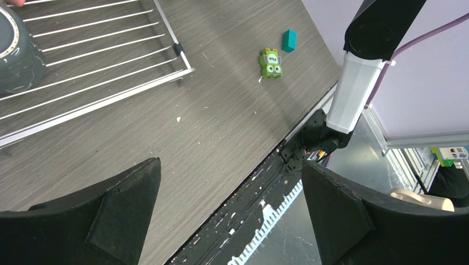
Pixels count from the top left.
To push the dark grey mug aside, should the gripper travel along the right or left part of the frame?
left
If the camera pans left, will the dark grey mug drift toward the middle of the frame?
yes
